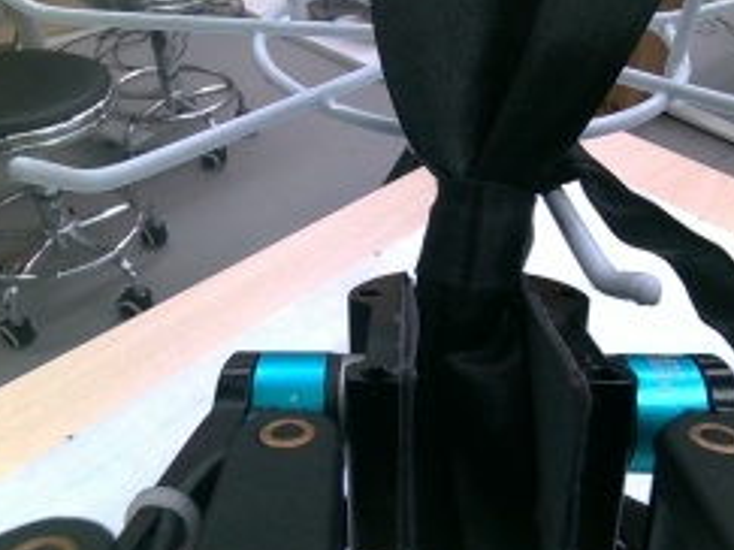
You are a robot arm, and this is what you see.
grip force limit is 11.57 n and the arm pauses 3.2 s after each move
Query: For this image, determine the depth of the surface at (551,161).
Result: The camera is 93 mm from the surface at (551,161).
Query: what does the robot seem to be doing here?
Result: handling a piece of black fabric
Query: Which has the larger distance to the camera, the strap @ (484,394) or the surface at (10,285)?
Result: The surface at (10,285) is the more distant one.
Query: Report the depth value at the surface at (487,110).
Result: Around 91 mm.
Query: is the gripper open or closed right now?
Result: it looks partly open, with black fabric filling the gap between its jaws.
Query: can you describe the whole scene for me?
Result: a black gripper with shiny teal parts is in the foreground, with shiny black fabric between its jaws. behind it are a light wood-edged table with a white surface and some pale rounded bars. round stools on wheeled chrome bases stand on the grey floor to the left.
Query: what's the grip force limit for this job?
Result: 11.57 n
